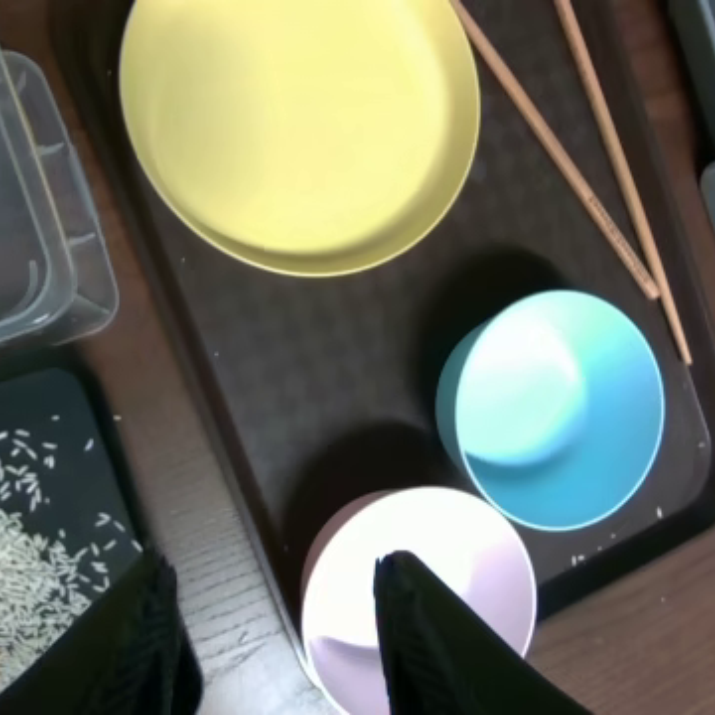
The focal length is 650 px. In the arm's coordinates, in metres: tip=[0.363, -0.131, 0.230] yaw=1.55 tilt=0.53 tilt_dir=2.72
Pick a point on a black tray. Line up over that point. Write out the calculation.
Black tray: at (310, 354)
Spot straight below the gripper: (161, 439)
Gap right in the picture ≈ 0.077 m
Gap up in the picture ≈ 0.045 m
Picture right, in the arm's axes = (cos(yaw), sin(yaw)) = (cos(1.55), sin(1.55)) = (0.021, 1.000)
Picture up, in the arm's axes = (-sin(yaw), cos(yaw)) = (-1.000, 0.021)
Move = gap right × picture right + gap up × picture up = 0.077 × (0.021, 1.000) + 0.045 × (-1.000, 0.021) = (-0.043, 0.078) m
Target = tip + move = (0.363, -0.131) + (-0.043, 0.078) = (0.320, -0.053) m
Distance to move = √((-0.043)² + 0.078²) = 0.089 m
Lined up before moving (within 0.02 m)? 0.089 ≥ 0.02, so no
